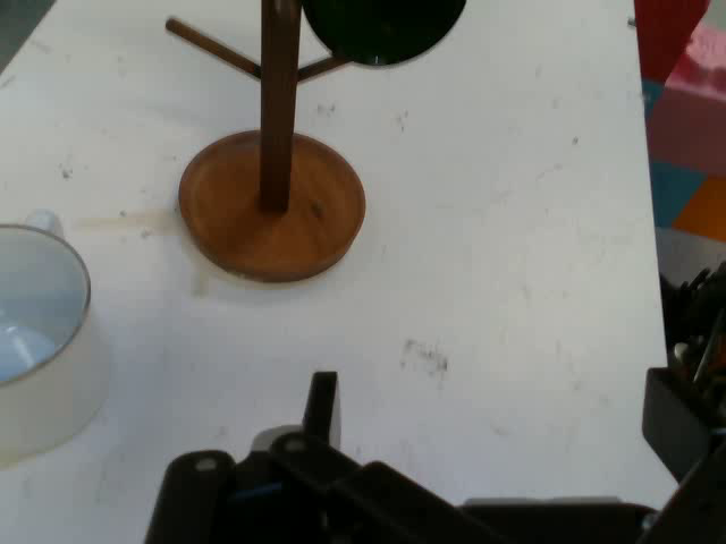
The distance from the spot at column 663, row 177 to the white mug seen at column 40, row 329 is 45.4 inches.
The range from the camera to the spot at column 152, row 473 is 16.8 inches.
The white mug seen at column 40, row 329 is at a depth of 18.2 inches.
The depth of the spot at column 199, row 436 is 17.4 inches.
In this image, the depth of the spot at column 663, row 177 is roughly 50.8 inches.
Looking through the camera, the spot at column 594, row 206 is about 23.9 inches away.
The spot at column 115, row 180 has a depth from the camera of 22.3 inches.
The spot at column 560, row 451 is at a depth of 18.3 inches.
